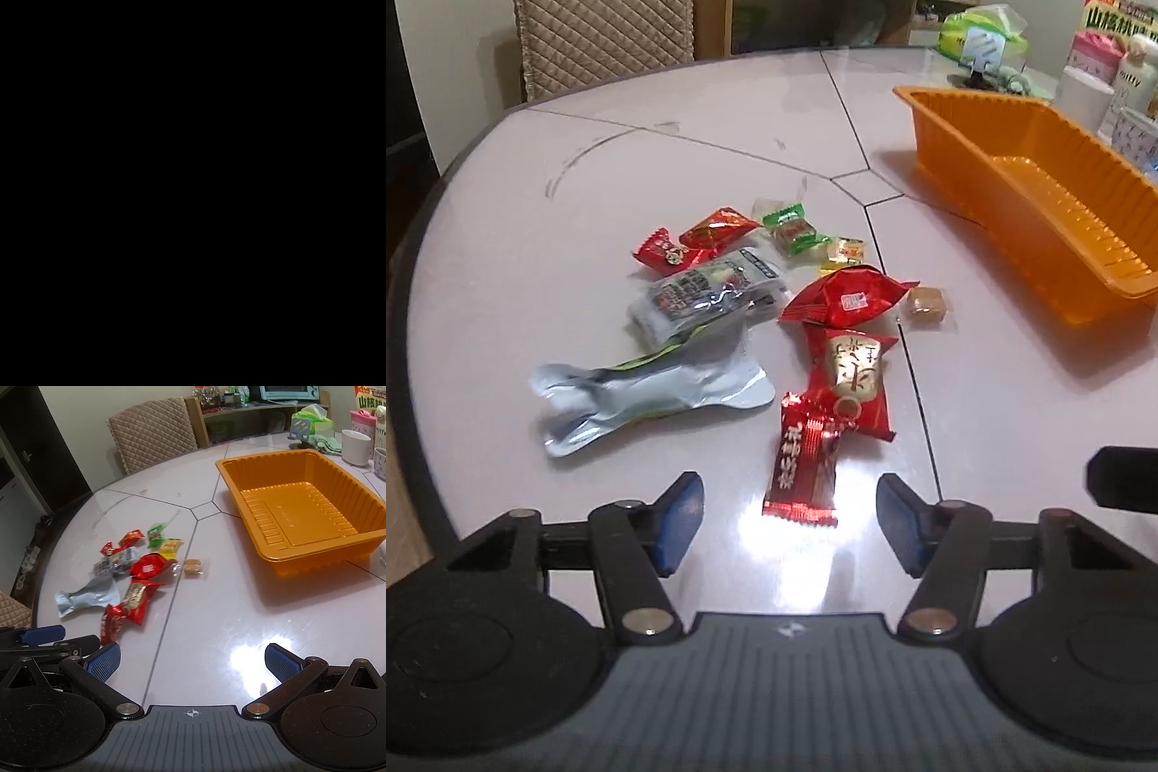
### i need the depth for the silver pouch seen at (647, 395)
(Unit: cm) Digits only.
21.9

### farther from camera: the empty orange tray seen at (1063, 200) or the snack bag seen at (1128, 24)?
snack bag

### Relative to the camera, is the long red candy wrapper seen at (803, 460) nearer than the spot at (996, 438)? Yes or no?
Yes.

### Say the depth of the spot at (511, 173). (Unit: cm) Digits only.
36.8

### Does the camera see the spot at (920, 82) from a shorter distance than the spot at (618, 6)? Yes or no?
Yes.

### Any idea how far the snack bag seen at (1128, 24) is from the empty orange tray seen at (1063, 200), in cm? Digits only.
54.5

### the depth at the spot at (996, 347), in cm? Digits only.
27.7

### Is the spot at (1042, 329) located more distant from the camera compared to the spot at (856, 65)? Yes or no?
No.

